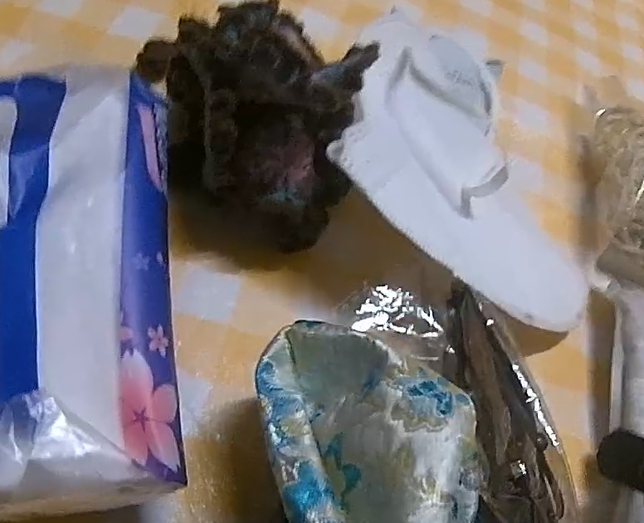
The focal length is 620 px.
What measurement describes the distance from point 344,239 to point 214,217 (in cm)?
4.9

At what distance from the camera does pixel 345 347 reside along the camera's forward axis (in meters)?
0.137

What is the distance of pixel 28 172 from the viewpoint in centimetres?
15.4

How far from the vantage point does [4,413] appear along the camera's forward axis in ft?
0.396

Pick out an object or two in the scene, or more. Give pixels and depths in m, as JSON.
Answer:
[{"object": "blue-and-cream brocade pouch", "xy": [374, 466], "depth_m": 0.114}]

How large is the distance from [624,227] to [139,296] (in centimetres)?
21.8

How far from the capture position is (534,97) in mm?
315

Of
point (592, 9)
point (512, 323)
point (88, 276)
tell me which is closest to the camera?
point (88, 276)

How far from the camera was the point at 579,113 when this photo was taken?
12.64 inches

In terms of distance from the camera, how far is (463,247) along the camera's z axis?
0.714 ft

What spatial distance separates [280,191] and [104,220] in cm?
6.4

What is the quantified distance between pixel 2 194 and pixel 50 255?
2.4 centimetres

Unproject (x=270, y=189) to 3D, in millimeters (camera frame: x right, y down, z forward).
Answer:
(-17, -23, 198)

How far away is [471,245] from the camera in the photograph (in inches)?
8.76

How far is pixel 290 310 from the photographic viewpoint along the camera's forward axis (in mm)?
211

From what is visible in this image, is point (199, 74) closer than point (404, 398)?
No

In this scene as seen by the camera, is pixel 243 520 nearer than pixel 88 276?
No

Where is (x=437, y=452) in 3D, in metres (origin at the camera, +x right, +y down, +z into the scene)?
(0.022, 0.036, 0.111)
